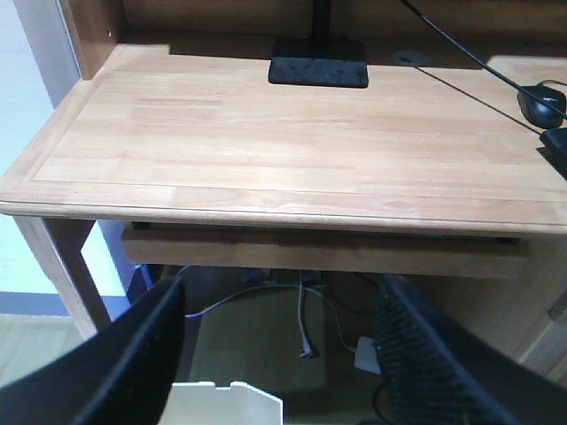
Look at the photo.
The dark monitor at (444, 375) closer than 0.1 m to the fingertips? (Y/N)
Y.

